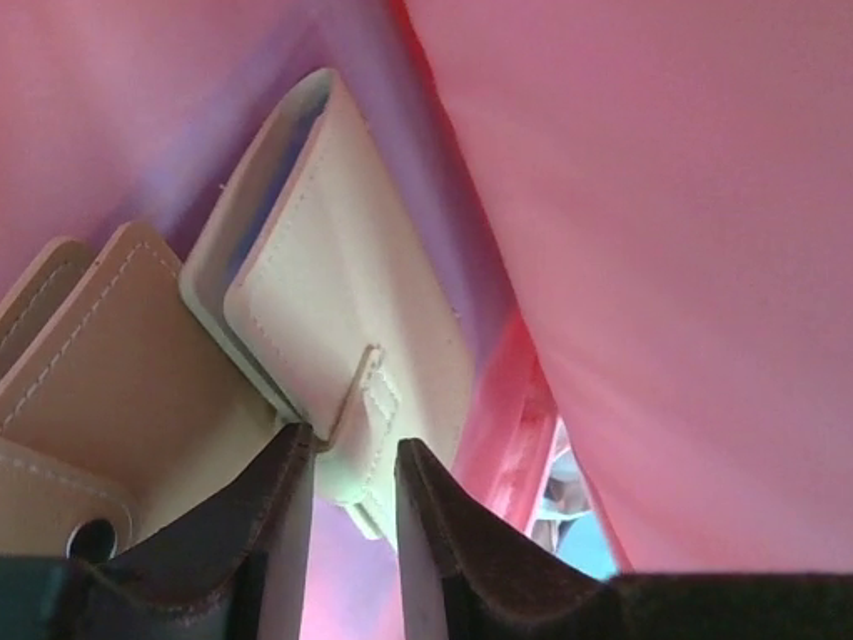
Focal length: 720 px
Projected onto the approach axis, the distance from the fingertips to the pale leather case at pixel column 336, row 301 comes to 0.023m.
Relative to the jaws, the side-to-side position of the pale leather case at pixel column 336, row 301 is 0.004m to the left.
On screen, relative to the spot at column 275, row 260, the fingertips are lower.
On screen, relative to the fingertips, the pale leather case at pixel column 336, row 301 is higher.
